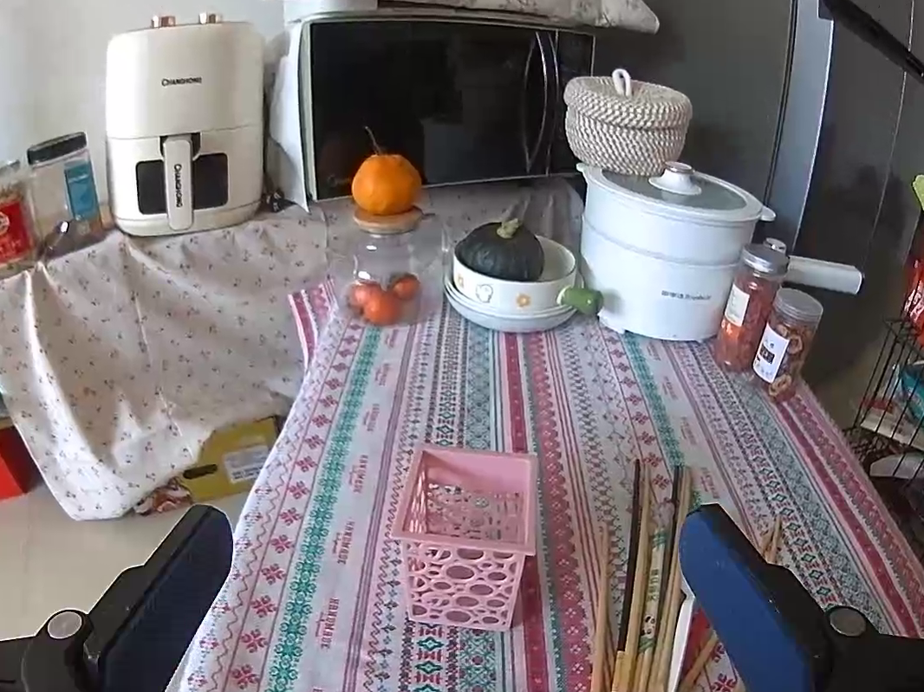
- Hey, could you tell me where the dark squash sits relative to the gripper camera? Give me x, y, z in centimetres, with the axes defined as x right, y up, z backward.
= (4.9, 12.3, -60.6)
